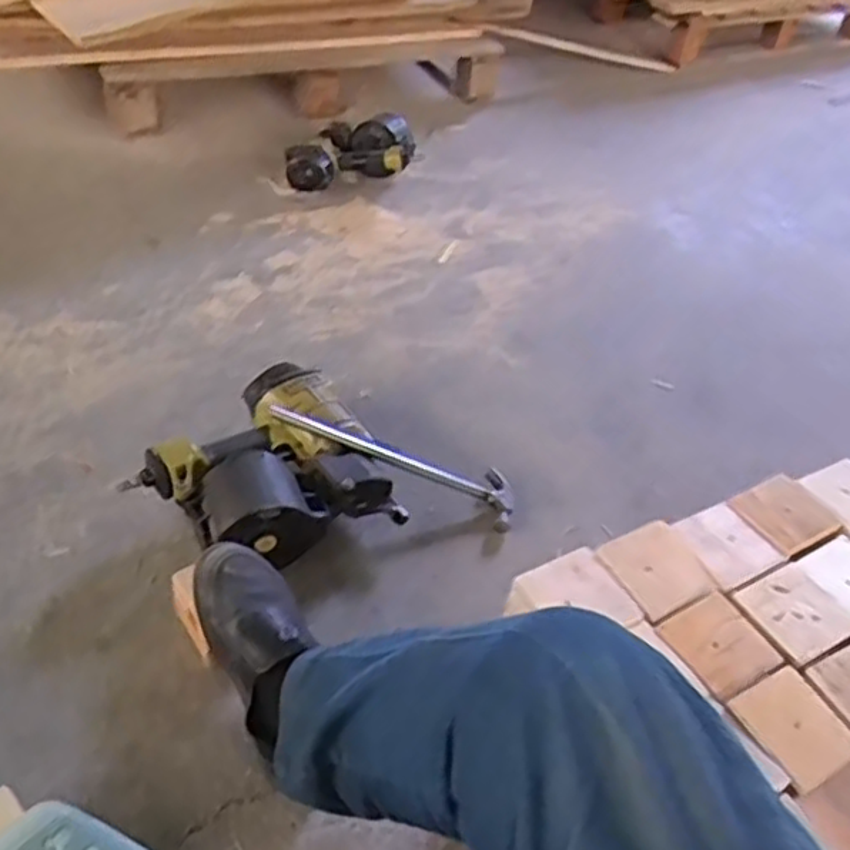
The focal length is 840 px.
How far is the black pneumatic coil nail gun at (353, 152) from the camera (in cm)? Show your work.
Endpoints: (285, 164), (414, 138)
Physical size ≈ 29.6 cm
Apparent size = √((414 − 285)² + (164 − 138)²) = 132 px
Distance from the camera = focal length × physical size / apparent size = 840 × 29.6 / 132 = 188.4 cm
